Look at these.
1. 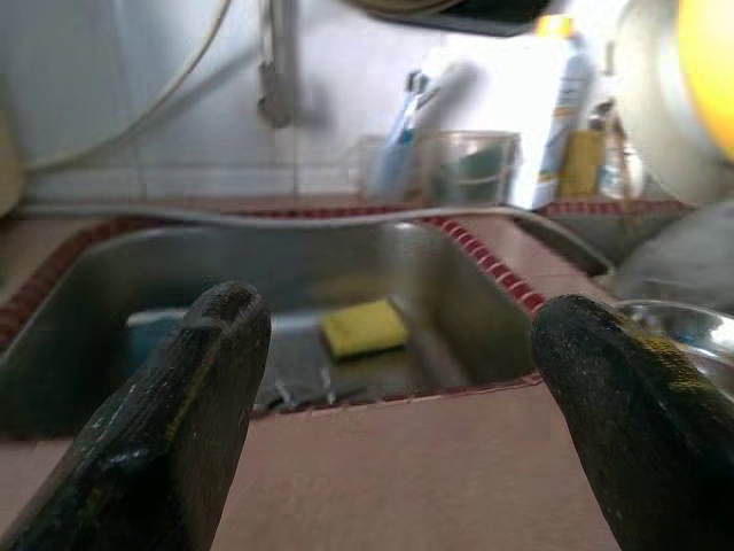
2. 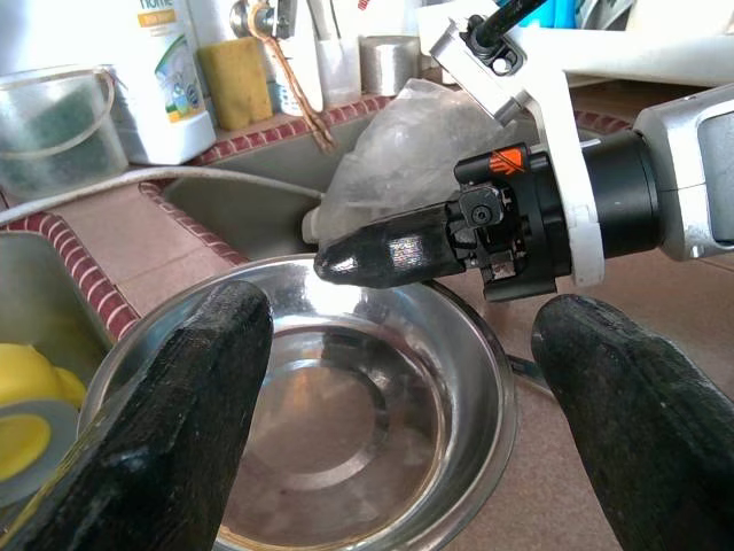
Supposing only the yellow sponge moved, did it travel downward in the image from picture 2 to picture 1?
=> Yes.
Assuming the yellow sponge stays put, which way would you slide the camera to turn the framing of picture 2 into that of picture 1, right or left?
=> Left.
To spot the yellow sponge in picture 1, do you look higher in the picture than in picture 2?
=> No.
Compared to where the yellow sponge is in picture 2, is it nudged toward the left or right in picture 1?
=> Right.
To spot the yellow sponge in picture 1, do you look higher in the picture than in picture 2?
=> No.
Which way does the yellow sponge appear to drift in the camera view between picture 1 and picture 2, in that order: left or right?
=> Left.
